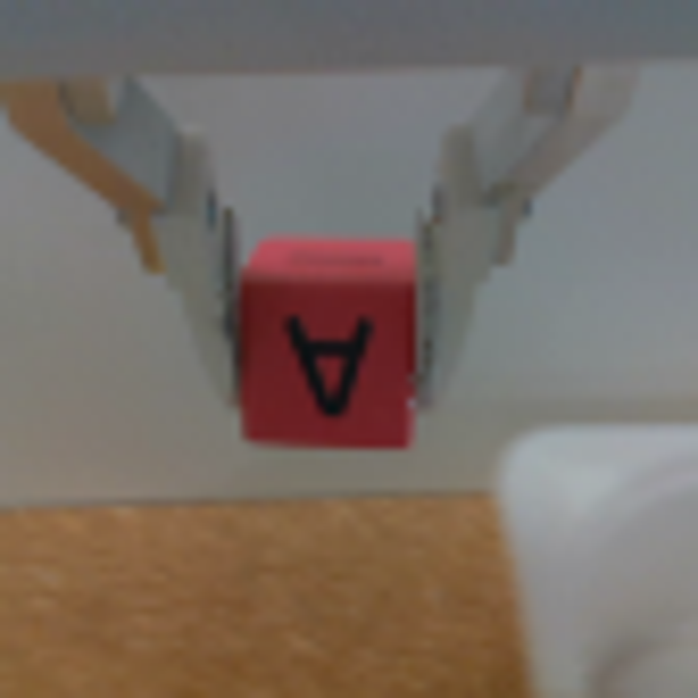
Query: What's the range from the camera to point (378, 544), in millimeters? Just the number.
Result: 403
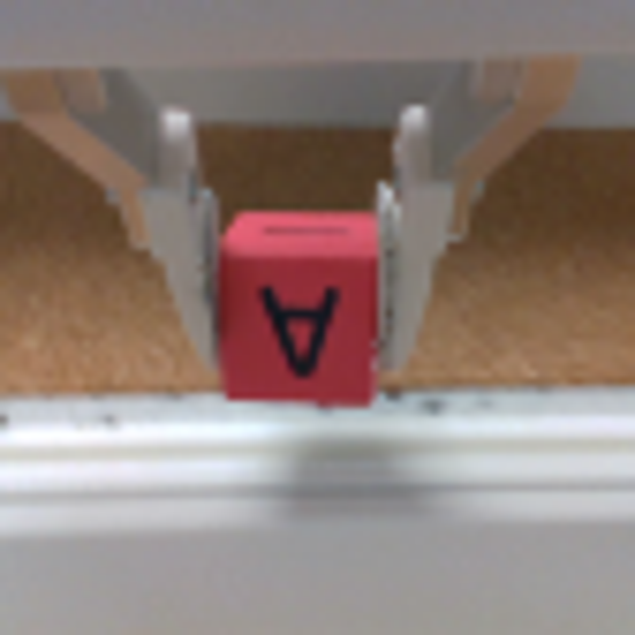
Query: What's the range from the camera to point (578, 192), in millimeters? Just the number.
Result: 378
